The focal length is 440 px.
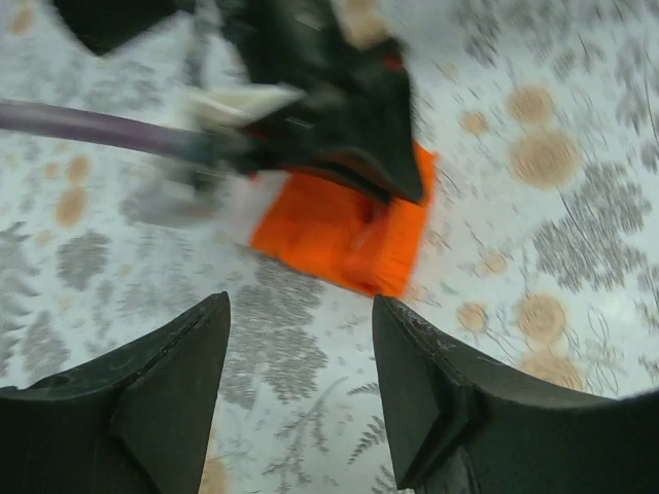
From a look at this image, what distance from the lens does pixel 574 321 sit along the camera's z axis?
274 millimetres

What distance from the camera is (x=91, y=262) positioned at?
39.3 cm

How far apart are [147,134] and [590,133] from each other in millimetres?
280

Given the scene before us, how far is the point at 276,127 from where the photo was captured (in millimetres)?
193

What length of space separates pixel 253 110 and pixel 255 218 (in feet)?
0.581

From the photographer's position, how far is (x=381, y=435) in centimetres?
28.6

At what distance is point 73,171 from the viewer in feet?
1.415

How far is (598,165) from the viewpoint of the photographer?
29.4 cm

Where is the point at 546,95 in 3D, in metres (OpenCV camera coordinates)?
(0.150, -0.105, 0.315)

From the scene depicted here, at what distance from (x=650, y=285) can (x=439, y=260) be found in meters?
0.120

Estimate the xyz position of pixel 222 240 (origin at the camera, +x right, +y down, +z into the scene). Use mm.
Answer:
(-88, -5, 359)

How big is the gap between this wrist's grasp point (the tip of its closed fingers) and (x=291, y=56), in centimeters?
11.9

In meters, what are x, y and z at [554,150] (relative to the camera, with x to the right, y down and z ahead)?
(0.150, -0.064, 0.304)

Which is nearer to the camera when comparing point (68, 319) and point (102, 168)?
point (68, 319)

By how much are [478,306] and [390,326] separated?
0.190 meters

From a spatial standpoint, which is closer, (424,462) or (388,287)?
(424,462)

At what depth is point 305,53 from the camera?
201 mm

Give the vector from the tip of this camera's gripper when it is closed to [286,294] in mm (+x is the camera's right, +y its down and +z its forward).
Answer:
(-21, 16, 182)

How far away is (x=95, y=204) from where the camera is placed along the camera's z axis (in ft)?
1.348

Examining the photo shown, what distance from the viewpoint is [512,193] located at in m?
0.304

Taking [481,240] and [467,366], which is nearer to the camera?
[467,366]

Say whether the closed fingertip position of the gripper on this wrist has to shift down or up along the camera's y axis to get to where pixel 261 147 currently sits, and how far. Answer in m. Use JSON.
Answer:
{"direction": "up", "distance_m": 0.067}

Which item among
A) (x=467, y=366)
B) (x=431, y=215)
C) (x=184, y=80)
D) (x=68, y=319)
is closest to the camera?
(x=467, y=366)

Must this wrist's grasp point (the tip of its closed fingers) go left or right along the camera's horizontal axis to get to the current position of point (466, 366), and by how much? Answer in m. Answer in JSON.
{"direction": "right", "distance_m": 0.038}

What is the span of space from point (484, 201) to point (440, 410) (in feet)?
0.830

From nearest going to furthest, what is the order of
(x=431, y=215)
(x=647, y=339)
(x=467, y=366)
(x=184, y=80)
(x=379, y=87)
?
(x=467, y=366)
(x=379, y=87)
(x=647, y=339)
(x=431, y=215)
(x=184, y=80)
